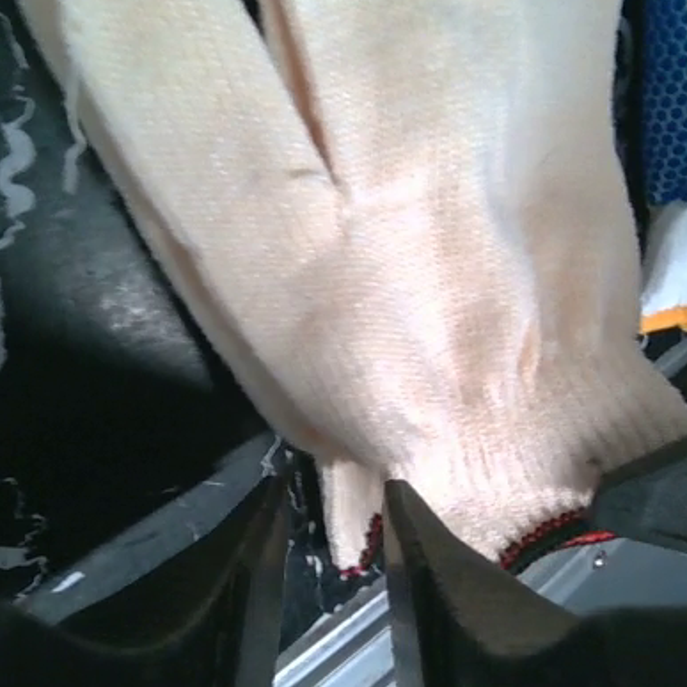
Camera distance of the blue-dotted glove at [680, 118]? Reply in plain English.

It's roughly 8 inches from the lens.

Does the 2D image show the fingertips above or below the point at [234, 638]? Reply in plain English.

In the 2D image, the fingertips are above the point at [234, 638].

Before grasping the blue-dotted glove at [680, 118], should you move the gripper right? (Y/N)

Y

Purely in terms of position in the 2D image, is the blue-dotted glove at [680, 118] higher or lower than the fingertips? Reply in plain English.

In the 2D image, the blue-dotted glove at [680, 118] appears higher than the fingertips.

